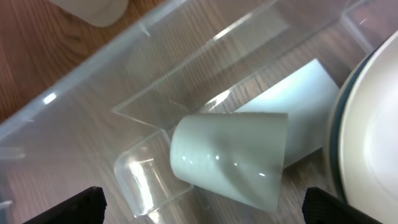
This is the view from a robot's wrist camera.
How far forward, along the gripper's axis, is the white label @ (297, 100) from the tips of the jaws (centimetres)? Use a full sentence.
Along where the gripper points, the separation between its tips and the white label @ (297, 100) is 12.8 cm.
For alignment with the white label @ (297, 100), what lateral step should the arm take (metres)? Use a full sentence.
In the left-right direction, the white label @ (297, 100) is displaced from the claw by 0.092 m right.
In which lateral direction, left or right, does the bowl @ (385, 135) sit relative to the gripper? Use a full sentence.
To reach the bowl @ (385, 135), the hand has to go right.
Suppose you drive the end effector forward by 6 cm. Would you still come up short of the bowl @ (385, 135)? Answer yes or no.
Yes
